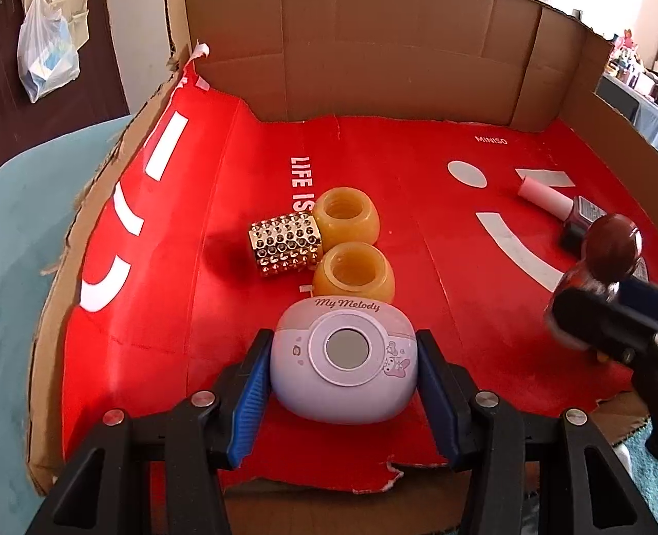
From the red-lined cardboard tray at pixel <151, 289> to the point at <207, 185> it is 68 mm.
Along the camera's viewing axis, the point at <551, 275> is 154 mm out.
The red-lined cardboard tray at pixel <151, 289> appears at a camera distance of 115 mm.
The point at <277, 25> and the gold studded cylinder at pixel <285, 245> are 166 mm apart.
The z-distance from the camera to the point at <267, 438> is 104 mm.
The gold studded cylinder at pixel <285, 245> has a depth from the camera of 136 mm.
Of the point at <568, 102> and the point at <305, 478>, the camera is closer to the point at <305, 478>.
